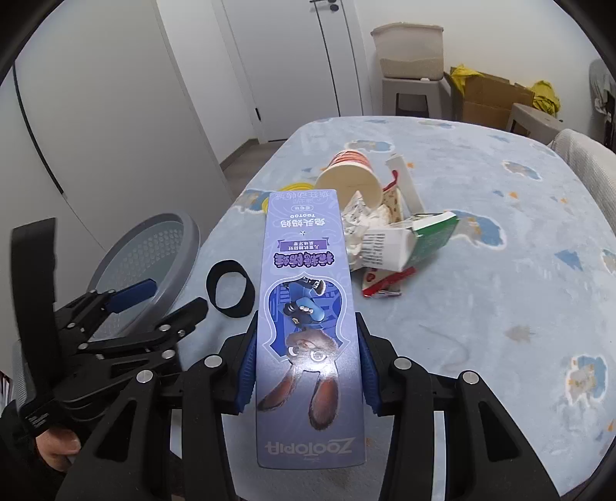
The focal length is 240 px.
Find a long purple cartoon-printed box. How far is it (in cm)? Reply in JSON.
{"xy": [308, 373], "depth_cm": 8.8}
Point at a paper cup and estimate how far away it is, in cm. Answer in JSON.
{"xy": [347, 174], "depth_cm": 22.0}
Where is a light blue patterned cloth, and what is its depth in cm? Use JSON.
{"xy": [503, 268], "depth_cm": 17.6}
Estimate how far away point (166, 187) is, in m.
0.63
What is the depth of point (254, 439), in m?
0.13
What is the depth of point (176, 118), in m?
0.58
